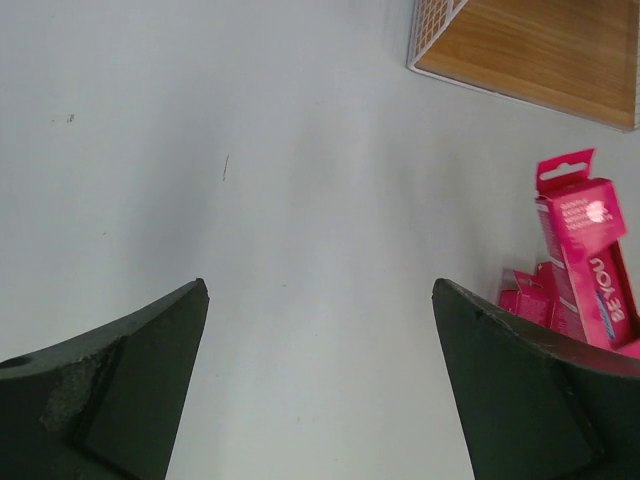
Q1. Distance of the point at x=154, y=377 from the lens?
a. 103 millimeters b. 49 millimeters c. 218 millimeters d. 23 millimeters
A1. a

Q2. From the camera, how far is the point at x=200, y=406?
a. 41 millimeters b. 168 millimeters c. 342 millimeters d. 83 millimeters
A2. c

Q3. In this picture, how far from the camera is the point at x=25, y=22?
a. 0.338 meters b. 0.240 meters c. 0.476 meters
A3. a

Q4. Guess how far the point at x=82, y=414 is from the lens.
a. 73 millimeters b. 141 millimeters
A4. a

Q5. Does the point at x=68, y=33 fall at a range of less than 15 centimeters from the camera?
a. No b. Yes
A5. a

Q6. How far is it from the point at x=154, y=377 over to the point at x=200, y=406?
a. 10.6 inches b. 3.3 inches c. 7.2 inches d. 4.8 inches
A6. a

